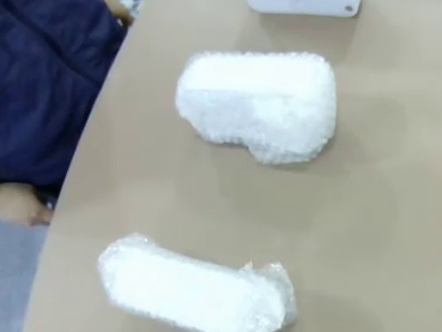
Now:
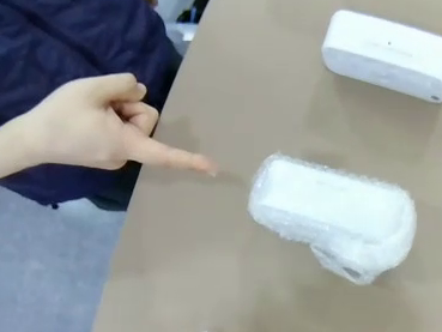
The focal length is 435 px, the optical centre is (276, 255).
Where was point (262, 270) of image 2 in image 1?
[199, 180]
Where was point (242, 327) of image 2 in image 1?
[181, 240]
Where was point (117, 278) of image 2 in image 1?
[63, 220]
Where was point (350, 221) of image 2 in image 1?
[267, 85]
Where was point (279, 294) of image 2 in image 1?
[216, 199]
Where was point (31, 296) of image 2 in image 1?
out of view
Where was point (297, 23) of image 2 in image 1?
out of view
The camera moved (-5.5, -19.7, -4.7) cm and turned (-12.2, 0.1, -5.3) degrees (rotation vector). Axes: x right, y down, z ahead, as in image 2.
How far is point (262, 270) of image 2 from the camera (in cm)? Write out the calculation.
Same point in image 1: (199, 180)
Lens distortion: small
Without the rotation = (199, 180) rotated by (12.2, -0.1, 5.3) degrees = (205, 72)
Parallax in y = 72 - 270 = -198 px
Pixels from centre = 72 - 255 = -183 px
Depth = (focal length * move down - pixels from centre * move ahead) / parallax = (435 * (-19.7) - (-183) * (-4.7)) / (-198) = (-8569.5 - 860.1) / (-198) = -9429.6 / (-198) = 47.6 cm
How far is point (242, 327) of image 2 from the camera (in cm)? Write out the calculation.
Same point in image 1: (181, 240)
Lens distortion: small
Without the rotation = (181, 240) rotated by (12.2, -0.1, 5.3) degrees = (183, 136)
Parallax in y = 136 - 327 = -191 px
Pixels from centre = 136 - 255 = -119 px
Depth = (focal length * move down - pixels from centre * move ahead) / parallax = (435 * (-19.7) - (-119) * (-4.7)) / (-191) = (-8569.5 - 559.3) / (-191) = -9128.8 / (-191) = 47.8 cm
